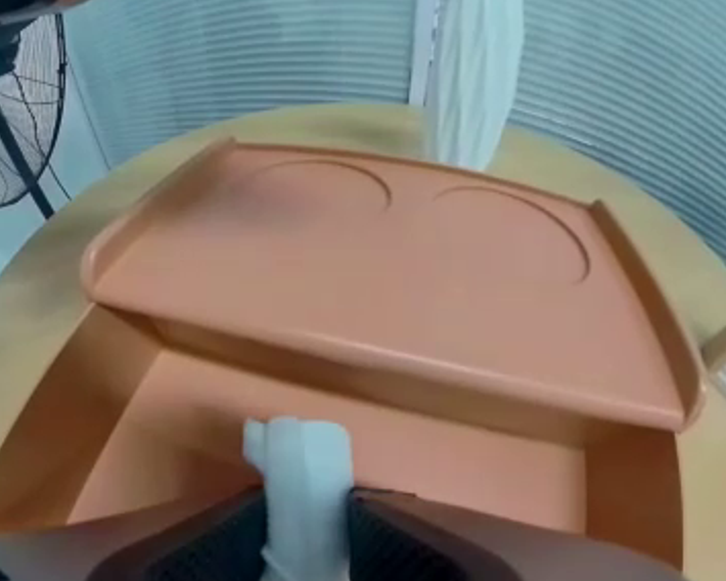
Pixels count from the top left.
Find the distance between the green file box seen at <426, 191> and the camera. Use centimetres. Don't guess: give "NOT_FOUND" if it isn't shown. NOT_FOUND
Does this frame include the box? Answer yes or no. Yes
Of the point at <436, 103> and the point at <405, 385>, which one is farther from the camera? The point at <436, 103>
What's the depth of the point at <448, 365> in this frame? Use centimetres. Around 9.4 cm
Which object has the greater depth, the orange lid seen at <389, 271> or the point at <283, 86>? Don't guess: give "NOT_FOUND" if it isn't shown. The point at <283, 86>
